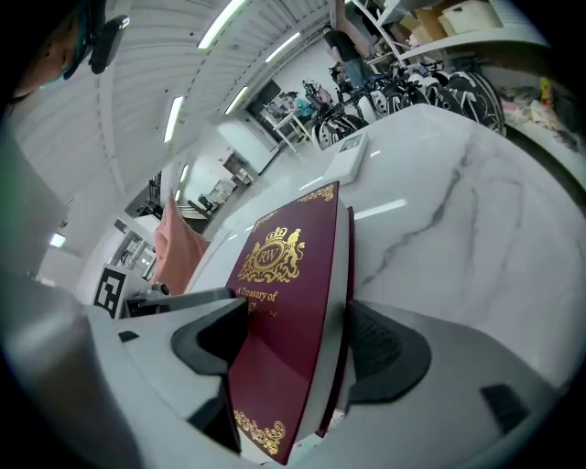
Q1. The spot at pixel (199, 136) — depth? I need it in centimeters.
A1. 375.4 centimeters

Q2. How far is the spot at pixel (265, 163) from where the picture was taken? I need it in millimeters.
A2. 5003 millimeters

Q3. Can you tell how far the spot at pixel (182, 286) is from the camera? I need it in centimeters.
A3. 63.0 centimeters

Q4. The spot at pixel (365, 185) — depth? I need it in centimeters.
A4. 16.7 centimeters

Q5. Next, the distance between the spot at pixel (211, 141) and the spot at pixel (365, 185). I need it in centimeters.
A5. 569.0 centimeters

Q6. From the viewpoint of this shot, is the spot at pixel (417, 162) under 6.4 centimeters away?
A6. no

